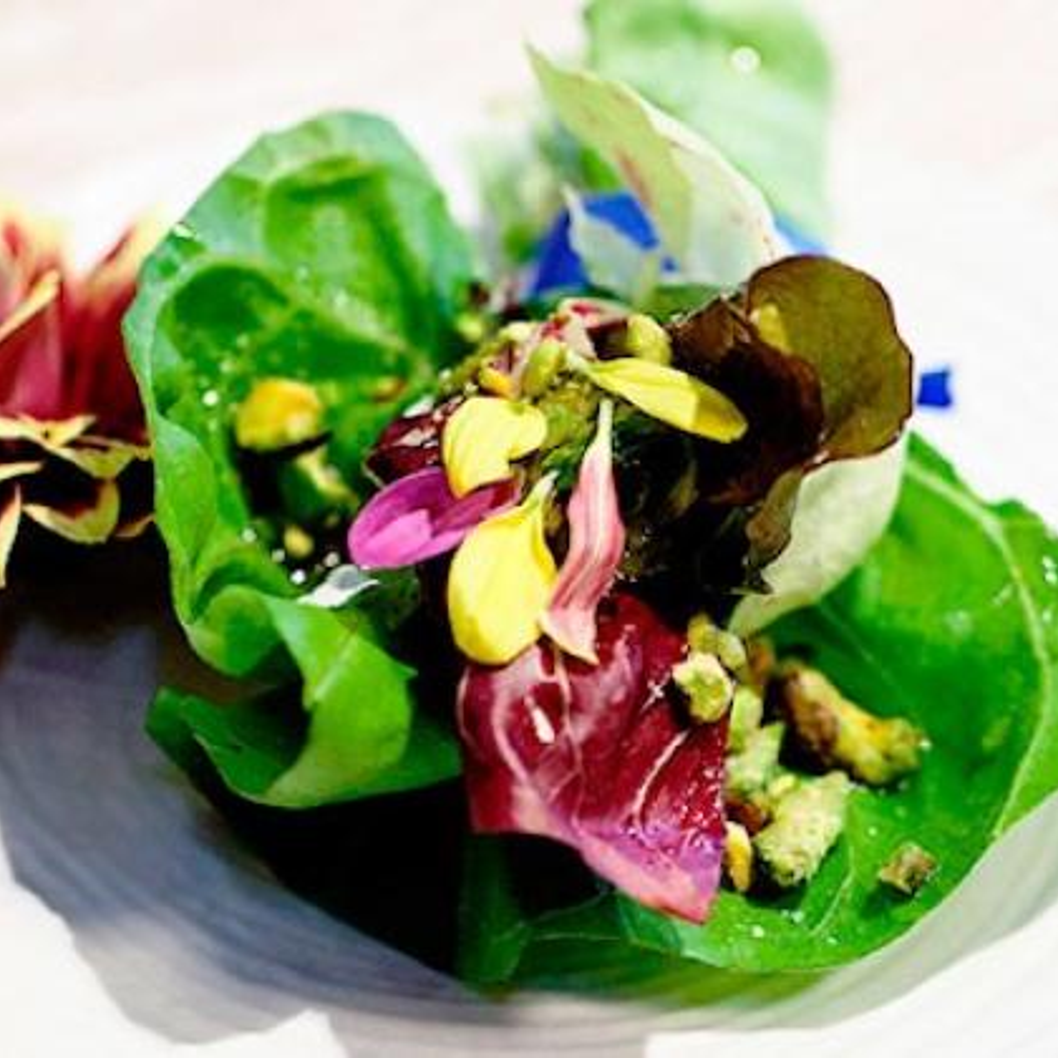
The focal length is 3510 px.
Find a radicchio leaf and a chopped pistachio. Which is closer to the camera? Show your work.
Radicchio leaf: pixel (603, 759), depth ≈ 39.2 cm
Chopped pistachio: pixel (847, 731), depth ≈ 44.1 cm
Compare the depths: 39.2 < 44.1
Closer to the camera: radicchio leaf
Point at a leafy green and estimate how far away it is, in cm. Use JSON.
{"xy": [961, 681], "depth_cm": 44.7}
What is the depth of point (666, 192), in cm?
45.3
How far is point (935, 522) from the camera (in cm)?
45.6
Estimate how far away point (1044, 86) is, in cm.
61.4
